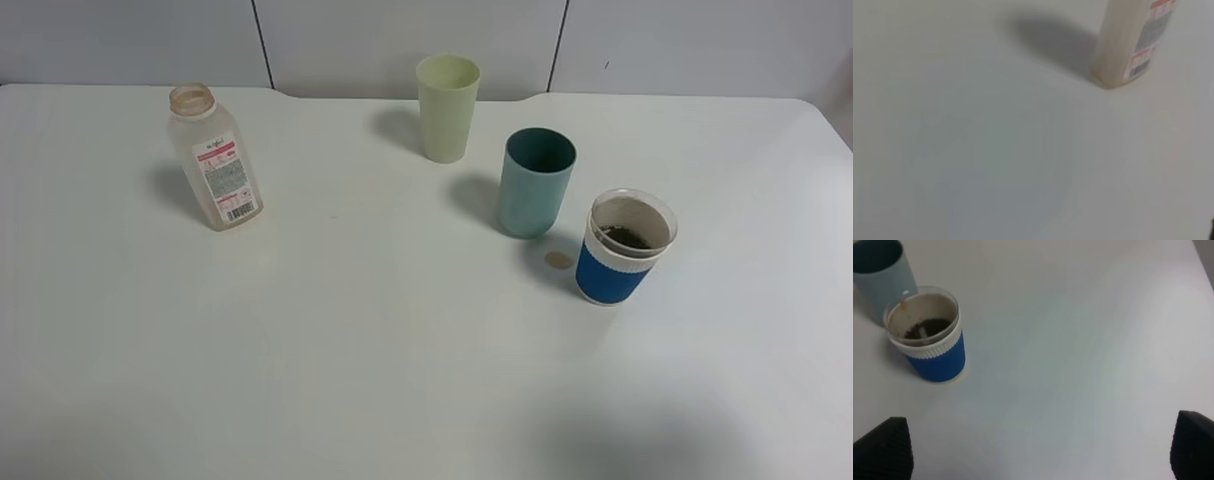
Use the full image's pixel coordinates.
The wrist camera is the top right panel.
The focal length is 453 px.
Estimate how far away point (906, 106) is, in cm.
43.9
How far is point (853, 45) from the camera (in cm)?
48.8
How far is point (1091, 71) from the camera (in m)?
0.48
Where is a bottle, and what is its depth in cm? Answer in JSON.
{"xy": [1137, 30], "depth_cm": 40.3}
